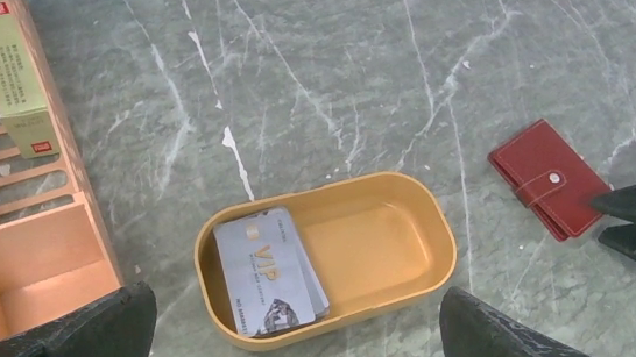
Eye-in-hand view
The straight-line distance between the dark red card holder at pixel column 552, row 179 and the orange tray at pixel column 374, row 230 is 172 mm.
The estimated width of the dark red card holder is 104 mm.
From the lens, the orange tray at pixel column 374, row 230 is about 419 mm away.
